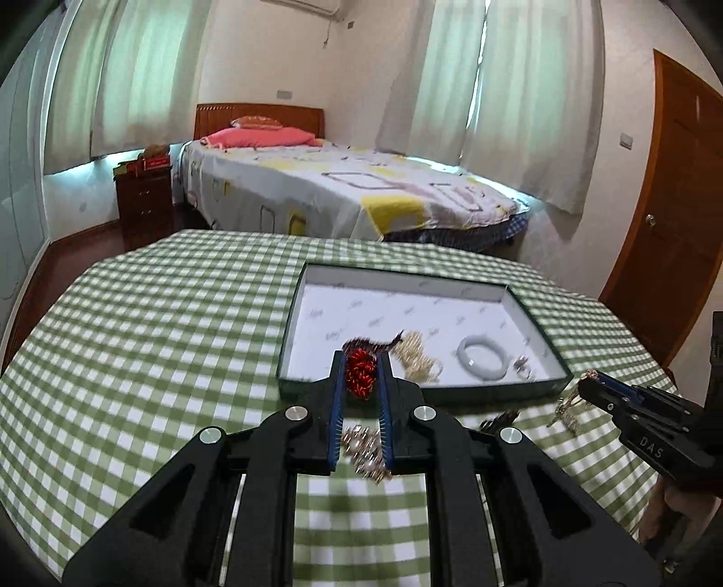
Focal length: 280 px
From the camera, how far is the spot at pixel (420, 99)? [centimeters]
168.8 cm
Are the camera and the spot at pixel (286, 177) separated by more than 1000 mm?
nope
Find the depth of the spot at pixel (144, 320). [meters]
0.275 m
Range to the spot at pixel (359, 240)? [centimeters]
59.4 cm
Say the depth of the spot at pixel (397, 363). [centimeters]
29.3 cm
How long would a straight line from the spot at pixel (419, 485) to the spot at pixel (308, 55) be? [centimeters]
324.8 cm
